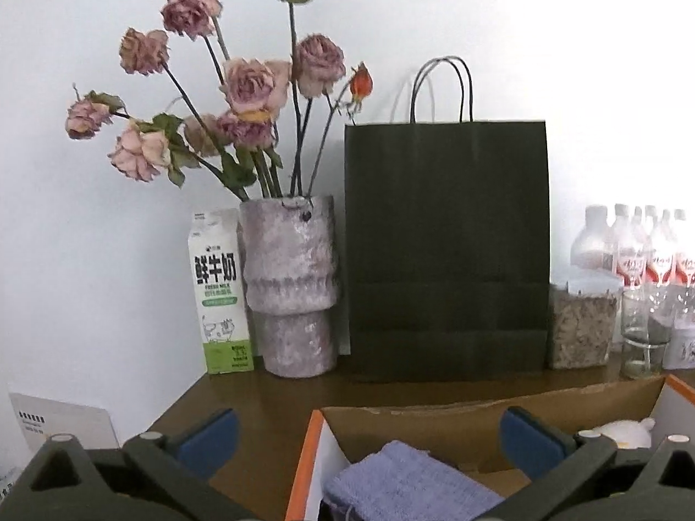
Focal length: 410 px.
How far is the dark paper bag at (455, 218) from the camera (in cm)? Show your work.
Physical size ~ 24.7 cm
Edges: (346, 221), (549, 216)
Apparent size = sqrt((549 - 346)**2 + (221 - 216)**2) = 203 px
Depth = focal length * physical size / apparent size = 410 * 24.7 / 203 = 49.9 cm
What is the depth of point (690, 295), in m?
0.520
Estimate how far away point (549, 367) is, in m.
0.524
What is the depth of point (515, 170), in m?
0.450
